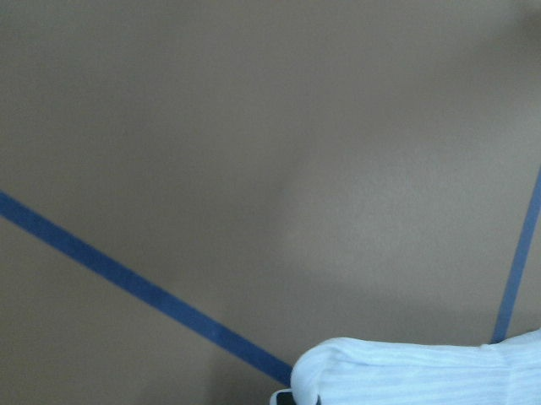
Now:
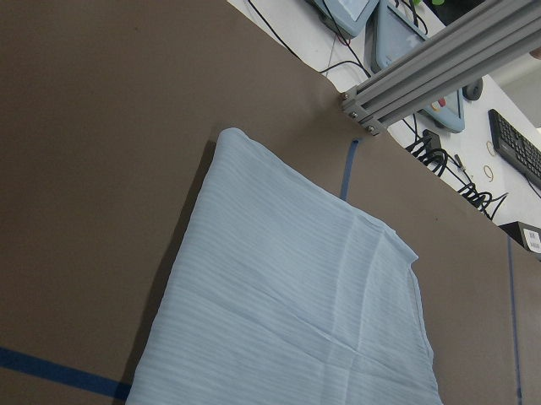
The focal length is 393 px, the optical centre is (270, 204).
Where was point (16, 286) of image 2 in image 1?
[110, 176]
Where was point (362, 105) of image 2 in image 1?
out of view
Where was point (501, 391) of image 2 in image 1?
out of view
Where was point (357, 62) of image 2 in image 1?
out of view
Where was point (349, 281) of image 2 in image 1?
out of view
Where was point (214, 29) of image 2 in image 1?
out of view
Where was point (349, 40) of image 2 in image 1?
out of view
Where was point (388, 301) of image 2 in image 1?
out of view
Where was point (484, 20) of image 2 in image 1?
out of view
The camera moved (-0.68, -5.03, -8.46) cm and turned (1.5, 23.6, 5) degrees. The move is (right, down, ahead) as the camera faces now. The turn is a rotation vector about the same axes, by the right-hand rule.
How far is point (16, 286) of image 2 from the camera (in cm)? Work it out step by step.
Match in image 1: (110, 176)
Lens distortion: small
Without the rotation = (110, 176) rotated by (-1.5, -23.6, -5) degrees = (-135, 206)
Parallax in x = -135 - 16 = -151 px
Pixels from centre = -135 - 270 = -405 px
Depth = (focal length * move right - pixels from centre * move ahead) / parallax = (393 * (-0.68) - (-405) * (-8.46)) / (-151) = (-267.24 - 3426.3) / (-151) = -3693.54 / (-151) = 24.5 cm
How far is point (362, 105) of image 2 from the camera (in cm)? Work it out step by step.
Match in image 1: out of view, so can't triangulate
Depth ≈ 49.6 cm
